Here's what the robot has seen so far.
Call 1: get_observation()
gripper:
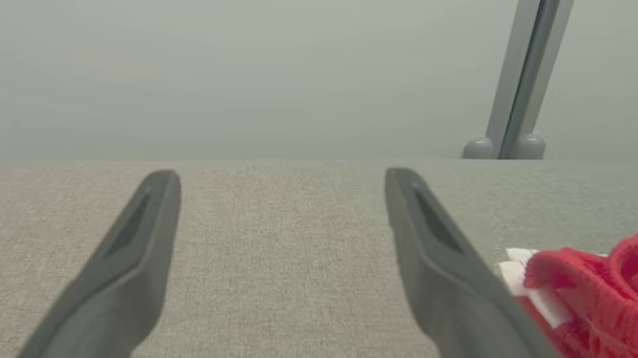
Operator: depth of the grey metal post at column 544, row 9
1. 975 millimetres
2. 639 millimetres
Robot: 2
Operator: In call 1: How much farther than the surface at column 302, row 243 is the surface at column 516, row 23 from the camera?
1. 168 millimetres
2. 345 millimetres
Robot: 2
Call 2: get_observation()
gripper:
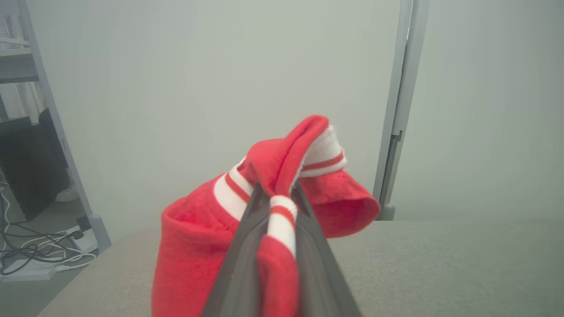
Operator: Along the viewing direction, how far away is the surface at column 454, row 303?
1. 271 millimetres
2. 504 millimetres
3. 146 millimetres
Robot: 1
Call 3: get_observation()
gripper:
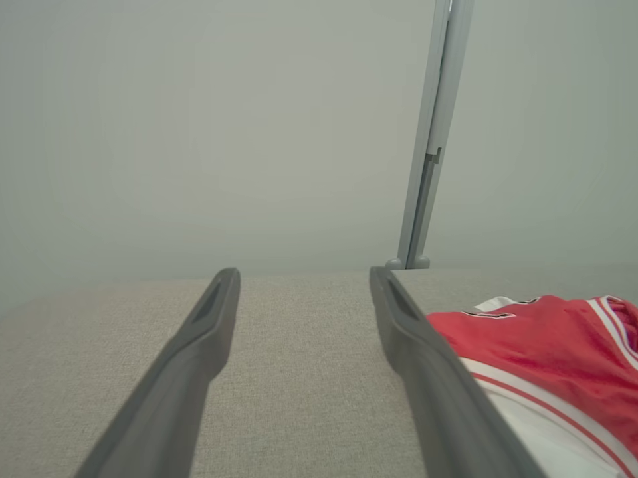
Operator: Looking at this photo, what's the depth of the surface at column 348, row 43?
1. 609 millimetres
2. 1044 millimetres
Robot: 1
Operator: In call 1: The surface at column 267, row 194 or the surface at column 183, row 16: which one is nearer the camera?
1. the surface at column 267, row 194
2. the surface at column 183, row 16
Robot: 1
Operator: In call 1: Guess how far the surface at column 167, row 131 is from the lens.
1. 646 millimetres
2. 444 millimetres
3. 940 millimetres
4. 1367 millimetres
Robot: 1
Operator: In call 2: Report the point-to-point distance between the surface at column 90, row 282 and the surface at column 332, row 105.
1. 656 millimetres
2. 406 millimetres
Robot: 1
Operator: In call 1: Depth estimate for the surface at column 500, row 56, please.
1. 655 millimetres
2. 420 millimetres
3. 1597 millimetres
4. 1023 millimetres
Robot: 1
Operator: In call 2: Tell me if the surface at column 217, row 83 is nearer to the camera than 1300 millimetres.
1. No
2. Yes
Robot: 2
